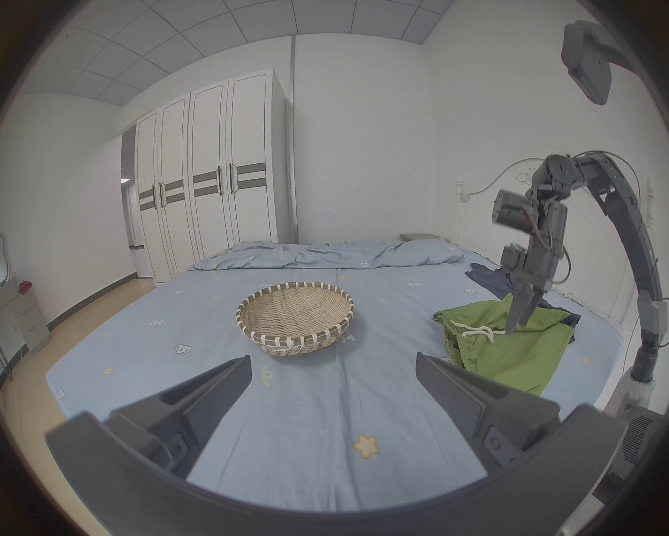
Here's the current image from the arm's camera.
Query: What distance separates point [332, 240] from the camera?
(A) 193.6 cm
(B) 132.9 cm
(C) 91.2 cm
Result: (A) 193.6 cm
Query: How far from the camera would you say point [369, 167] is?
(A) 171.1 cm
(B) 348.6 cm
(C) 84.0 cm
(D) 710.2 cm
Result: (A) 171.1 cm
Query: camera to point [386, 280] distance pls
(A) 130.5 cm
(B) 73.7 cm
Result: (B) 73.7 cm
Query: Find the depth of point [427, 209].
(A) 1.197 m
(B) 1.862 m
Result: (B) 1.862 m
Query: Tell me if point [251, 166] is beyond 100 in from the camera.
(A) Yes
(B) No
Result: (B) No
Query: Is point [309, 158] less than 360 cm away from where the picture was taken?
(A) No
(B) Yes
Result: (B) Yes
